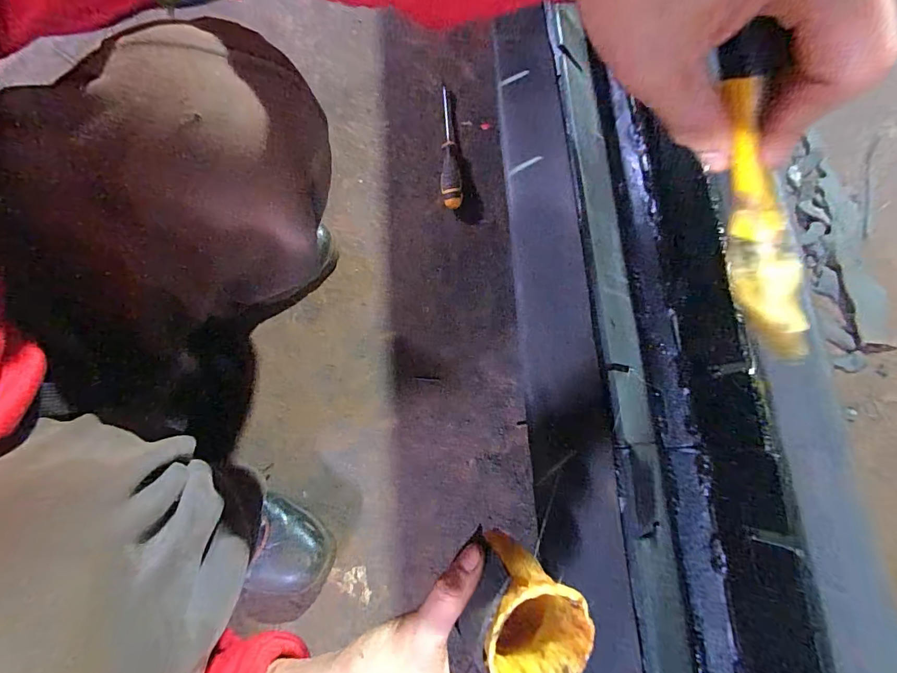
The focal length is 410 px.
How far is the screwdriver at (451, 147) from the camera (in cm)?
66.4
